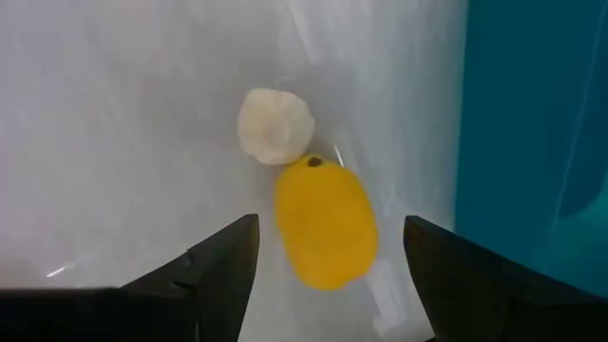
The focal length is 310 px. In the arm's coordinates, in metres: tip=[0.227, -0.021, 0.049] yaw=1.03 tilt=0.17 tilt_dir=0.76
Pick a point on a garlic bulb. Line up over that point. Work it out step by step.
Garlic bulb: pixel (274, 125)
Where the gripper would land: (327, 208)
Offset right in the image ≈ -0.018 m
Offset up in the image ≈ 0.029 m
Image right, in the arm's axes = (cos(yaw), sin(yaw)) = (cos(1.03), sin(1.03)) = (0.515, 0.857)
Image up, in the arm's axes = (-sin(yaw), cos(yaw)) = (-0.857, 0.515)
Move = offset right · image right + offset up · image up = -0.018 · (0.515, 0.857) + 0.029 · (-0.857, 0.515) = (-0.034, 0.000) m
Target = tip + move = (0.227, -0.021) + (-0.034, 0.000) = (0.193, -0.021) m
Length of the move = √((-0.034)² + 0.000²) = 0.034 m
Lined up to begin with (within 0.02 m)? 0.034 ≥ 0.02, so no
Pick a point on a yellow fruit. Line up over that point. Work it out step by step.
Yellow fruit: pixel (325, 223)
Where the gripper would land: (327, 208)
Offset right in the image ≈ -0.001 m
Offset up in the image ≈ -0.006 m
Image right, in the arm's axes = (cos(yaw), sin(yaw)) = (cos(1.03), sin(1.03)) = (0.515, 0.857)
Image up, in the arm's axes = (-sin(yaw), cos(yaw)) = (-0.857, 0.515)
Move = offset right · image right + offset up · image up = -0.001 · (0.515, 0.857) + (-0.006) · (-0.857, 0.515) = (0.005, -0.004) m
Target = tip + move = (0.227, -0.021) + (0.005, -0.004) = (0.232, -0.025) m
Length of the move = √(0.005² + (-0.004)²) = 0.006 m
Lined up to begin with (within 0.02 m)? 0.006 < 0.02, so yes
